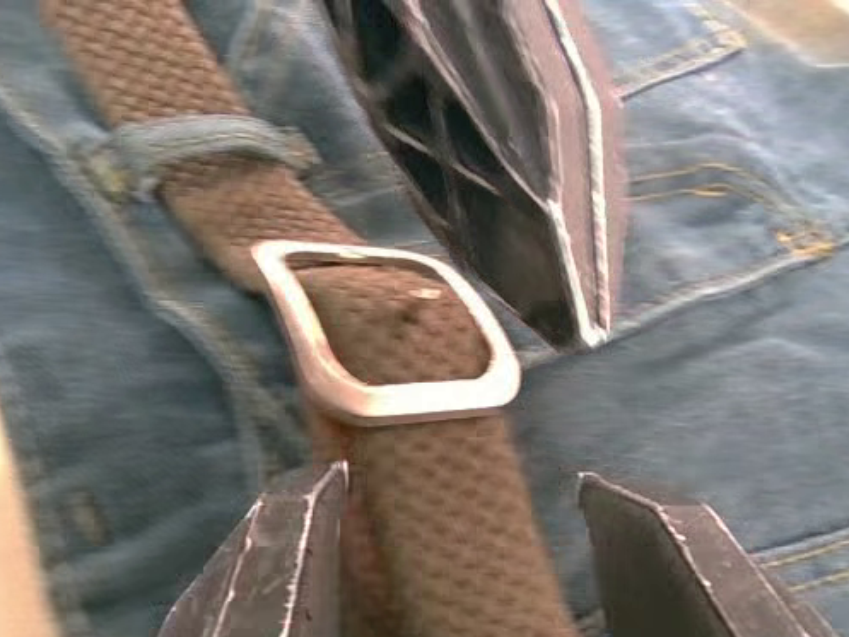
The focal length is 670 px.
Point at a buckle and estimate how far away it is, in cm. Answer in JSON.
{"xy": [366, 405], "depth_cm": 10.9}
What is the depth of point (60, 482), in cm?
11.0
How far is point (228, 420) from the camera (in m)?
0.124
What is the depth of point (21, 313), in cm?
12.3
